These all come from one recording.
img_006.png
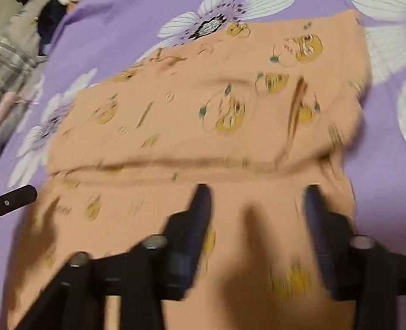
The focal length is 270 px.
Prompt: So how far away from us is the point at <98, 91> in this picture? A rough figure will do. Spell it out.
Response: Three hundred fifty-four millimetres.

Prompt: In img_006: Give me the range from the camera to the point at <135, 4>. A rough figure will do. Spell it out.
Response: Four hundred seventy-four millimetres.

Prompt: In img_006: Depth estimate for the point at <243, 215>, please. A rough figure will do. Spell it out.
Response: One hundred fifty-nine millimetres.

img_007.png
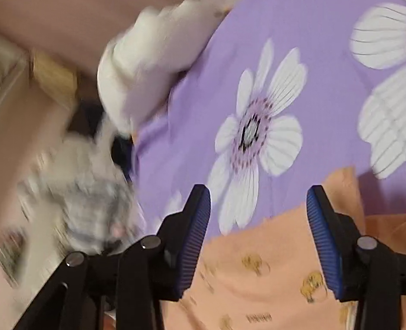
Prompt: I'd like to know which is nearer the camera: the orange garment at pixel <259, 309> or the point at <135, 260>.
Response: The point at <135, 260>.

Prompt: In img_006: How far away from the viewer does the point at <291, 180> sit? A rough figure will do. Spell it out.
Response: One hundred fifty millimetres.

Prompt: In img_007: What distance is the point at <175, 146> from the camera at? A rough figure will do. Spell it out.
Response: Six hundred sixty-two millimetres.

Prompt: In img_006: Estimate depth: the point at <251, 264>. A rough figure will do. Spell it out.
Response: One hundred forty-one millimetres.

